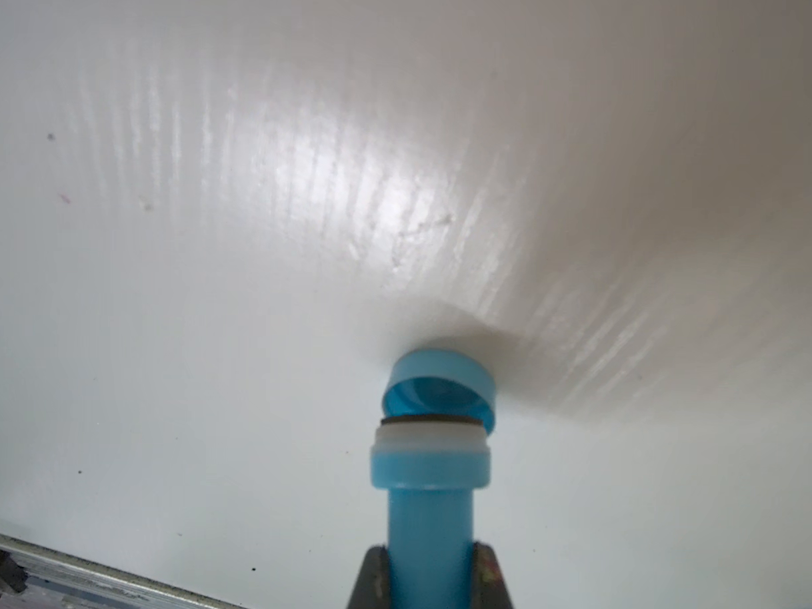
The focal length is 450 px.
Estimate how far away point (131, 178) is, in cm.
7.8
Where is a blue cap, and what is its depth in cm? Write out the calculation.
Location: (439, 382)
Edges: (390, 378), (495, 396)
Apparent span = sqrt((495 - 390)^2 + (396 - 378)^2) = 107 px
Real span: about 2.2 cm
Depth = focal length * real span / apparent span = 450 * 2.2 / 107 = 9.3 cm
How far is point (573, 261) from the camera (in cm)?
7.9
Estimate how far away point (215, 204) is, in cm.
8.0
